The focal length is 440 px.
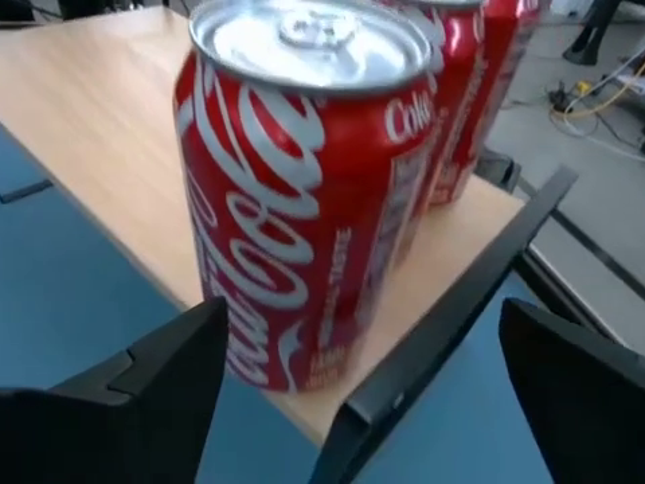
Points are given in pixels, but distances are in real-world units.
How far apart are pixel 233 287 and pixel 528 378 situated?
0.076 meters

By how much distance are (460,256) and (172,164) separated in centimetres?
17.2

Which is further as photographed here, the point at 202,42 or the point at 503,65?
the point at 503,65

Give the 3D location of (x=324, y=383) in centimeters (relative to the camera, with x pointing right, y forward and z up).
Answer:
(0.1, 16.3, -5.3)

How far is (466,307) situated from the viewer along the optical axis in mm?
167

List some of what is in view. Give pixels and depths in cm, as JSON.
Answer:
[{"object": "black shelf leg", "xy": [457, 309], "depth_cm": 16.5}]

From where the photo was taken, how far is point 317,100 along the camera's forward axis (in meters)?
0.085

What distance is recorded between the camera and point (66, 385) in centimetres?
6.3

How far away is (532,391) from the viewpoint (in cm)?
9.0

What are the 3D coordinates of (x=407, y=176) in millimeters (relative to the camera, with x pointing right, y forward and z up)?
(20, 104, 16)

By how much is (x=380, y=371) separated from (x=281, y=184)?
3.16 inches

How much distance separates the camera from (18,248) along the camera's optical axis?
380mm

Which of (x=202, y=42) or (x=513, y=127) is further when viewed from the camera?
(x=513, y=127)

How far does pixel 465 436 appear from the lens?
315 millimetres

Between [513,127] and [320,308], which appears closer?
[320,308]

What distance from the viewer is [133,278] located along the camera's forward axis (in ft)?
1.222

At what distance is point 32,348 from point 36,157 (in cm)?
15.1

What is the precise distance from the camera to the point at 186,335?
3.18 inches
